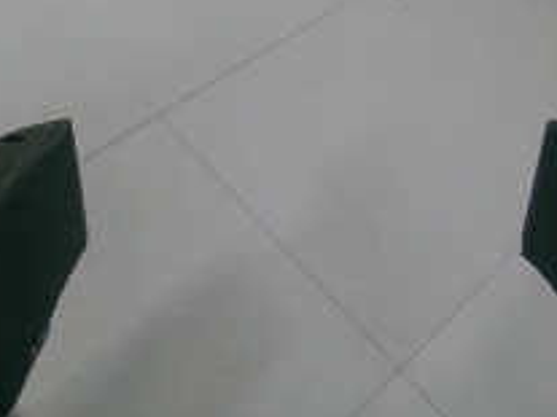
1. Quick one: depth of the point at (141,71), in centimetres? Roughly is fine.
About 17 cm from the camera.
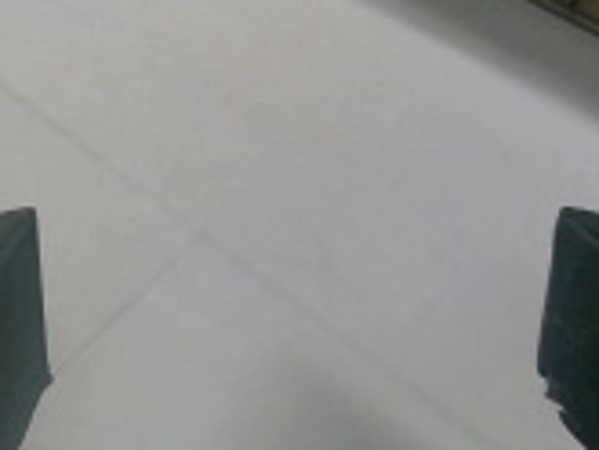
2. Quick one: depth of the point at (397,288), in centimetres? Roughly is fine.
About 16 cm from the camera.
